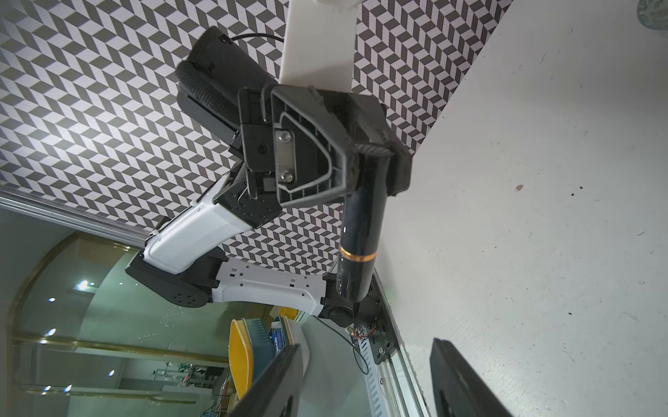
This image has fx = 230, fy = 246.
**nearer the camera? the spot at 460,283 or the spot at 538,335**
spot at 538,335

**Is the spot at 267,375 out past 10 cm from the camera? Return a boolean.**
False

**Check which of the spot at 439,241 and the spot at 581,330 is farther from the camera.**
spot at 439,241

